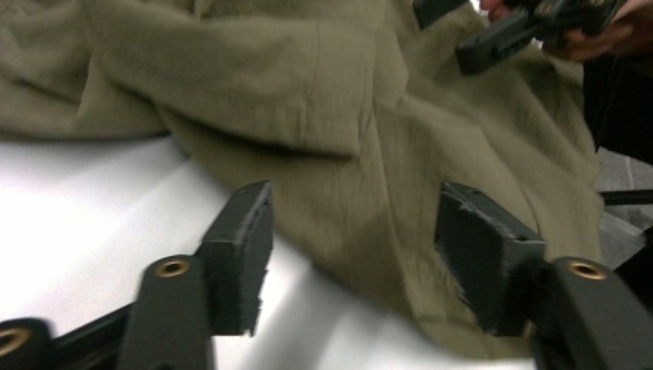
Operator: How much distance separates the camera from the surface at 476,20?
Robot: 0.262 meters
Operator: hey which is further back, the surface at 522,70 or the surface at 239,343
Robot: the surface at 522,70
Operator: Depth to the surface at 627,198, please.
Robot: 1.098 meters
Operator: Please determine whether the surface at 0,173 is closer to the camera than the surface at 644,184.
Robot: yep
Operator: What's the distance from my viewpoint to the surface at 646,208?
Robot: 1.232 meters
